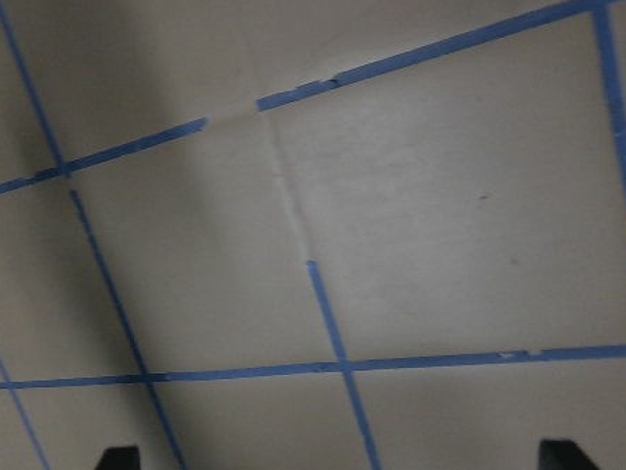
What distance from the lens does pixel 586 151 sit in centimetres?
43.0

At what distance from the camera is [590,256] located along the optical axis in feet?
1.491

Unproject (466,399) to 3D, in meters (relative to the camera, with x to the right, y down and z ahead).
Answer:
(0.125, 0.134, 0.539)

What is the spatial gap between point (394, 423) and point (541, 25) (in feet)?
1.141

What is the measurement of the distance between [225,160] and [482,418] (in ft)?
0.990

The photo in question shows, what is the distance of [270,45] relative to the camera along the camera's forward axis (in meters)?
0.495

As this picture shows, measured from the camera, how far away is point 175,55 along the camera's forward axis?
1.748 ft

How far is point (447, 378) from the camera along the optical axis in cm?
53.9

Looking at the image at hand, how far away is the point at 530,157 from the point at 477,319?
0.135 m

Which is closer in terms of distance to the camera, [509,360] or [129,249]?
[509,360]

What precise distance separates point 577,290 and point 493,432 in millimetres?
148

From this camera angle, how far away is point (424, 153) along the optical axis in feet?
1.561

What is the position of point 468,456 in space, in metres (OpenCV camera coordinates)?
(0.131, 0.187, 0.559)

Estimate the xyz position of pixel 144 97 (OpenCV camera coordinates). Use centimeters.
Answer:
(-14.7, -12.1, 56.2)

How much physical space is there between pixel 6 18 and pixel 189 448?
1.560 ft

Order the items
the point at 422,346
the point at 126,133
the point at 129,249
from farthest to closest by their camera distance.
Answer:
the point at 129,249, the point at 126,133, the point at 422,346

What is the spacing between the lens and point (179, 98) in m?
0.547

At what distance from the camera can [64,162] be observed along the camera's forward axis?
0.632m

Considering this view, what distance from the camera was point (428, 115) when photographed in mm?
464

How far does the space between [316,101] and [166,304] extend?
0.888 ft

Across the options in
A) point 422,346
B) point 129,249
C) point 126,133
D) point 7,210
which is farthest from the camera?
point 7,210

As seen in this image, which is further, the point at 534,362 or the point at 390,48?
the point at 534,362

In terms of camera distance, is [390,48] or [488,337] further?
[488,337]
